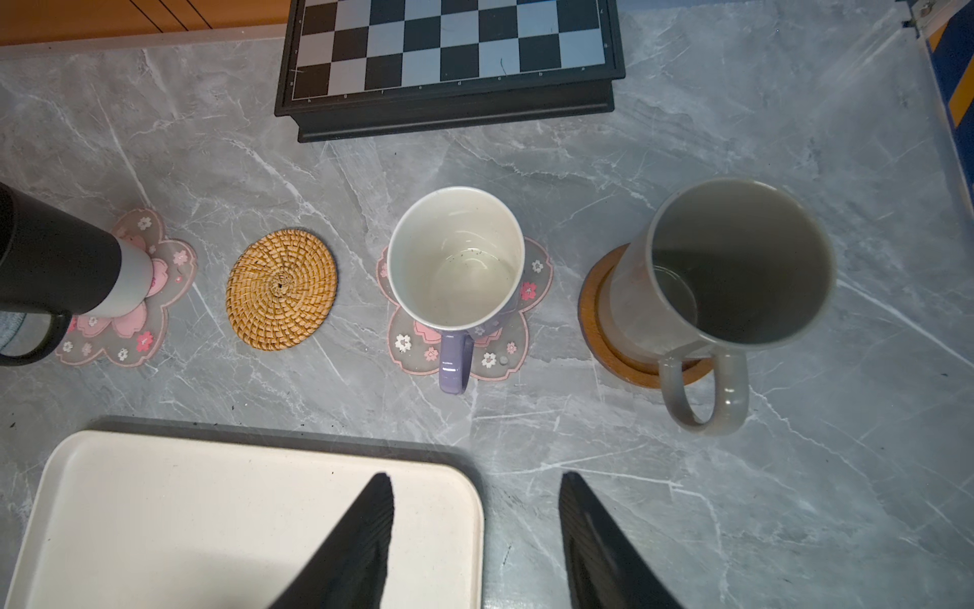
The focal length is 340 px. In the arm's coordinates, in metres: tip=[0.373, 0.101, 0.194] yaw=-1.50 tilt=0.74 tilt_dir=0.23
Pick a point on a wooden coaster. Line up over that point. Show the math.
Wooden coaster: pixel (637, 373)
Where the gripper would land: (504, 426)
Error right in the image ≈ 0.100 m
Error up in the image ≈ 0.037 m
Image right, in the arm's axes = (cos(yaw), sin(yaw)) = (cos(-1.50), sin(-1.50)) = (0.071, -0.997)
Image up, in the arm's axes = (-sin(yaw), cos(yaw)) = (0.997, 0.071)
Move = error right × image right + error up × image up = 0.100 × (0.071, -0.997) + 0.037 × (0.997, 0.071) = (0.044, -0.097) m
New position = tip + move = (0.373, 0.101) + (0.044, -0.097) = (0.417, 0.004) m
Length of the move = √(0.044² + (-0.097)²) = 0.107 m
Lined up to begin with (within 0.02 m)? 0.107 ≥ 0.02, so no
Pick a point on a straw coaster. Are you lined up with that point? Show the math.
Straw coaster: pixel (282, 282)
Where the gripper would land: (504, 426)
Error right in the image ≈ -0.200 m
Error up in the image ≈ 0.116 m
Image right, in the arm's axes = (cos(yaw), sin(yaw)) = (cos(-1.50), sin(-1.50)) = (0.071, -0.997)
Image up, in the arm's axes = (-sin(yaw), cos(yaw)) = (0.997, 0.071)
Move = error right × image right + error up × image up = -0.200 × (0.071, -0.997) + 0.116 × (0.997, 0.071) = (0.101, 0.208) m
New position = tip + move = (0.373, 0.101) + (0.101, 0.208) = (0.474, 0.309) m
Length of the move = √(0.101² + 0.208²) = 0.231 m
Lined up (within 0.02 m)? 0.231 ≥ 0.02, so no
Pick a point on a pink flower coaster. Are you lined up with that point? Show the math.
Pink flower coaster: pixel (130, 341)
Where the gripper would land: (504, 426)
Error right in the image ≈ -0.352 m
Error up in the image ≈ 0.069 m
Image right, in the arm's axes = (cos(yaw), sin(yaw)) = (cos(-1.50), sin(-1.50)) = (0.071, -0.997)
Image up, in the arm's axes = (-sin(yaw), cos(yaw)) = (0.997, 0.071)
Move = error right × image right + error up × image up = -0.352 × (0.071, -0.997) + 0.069 × (0.997, 0.071) = (0.044, 0.356) m
New position = tip + move = (0.373, 0.101) + (0.044, 0.356) = (0.417, 0.457) m
Length of the move = √(0.044² + 0.356²) = 0.359 m
Lined up (within 0.02 m)? 0.359 ≥ 0.02, so no
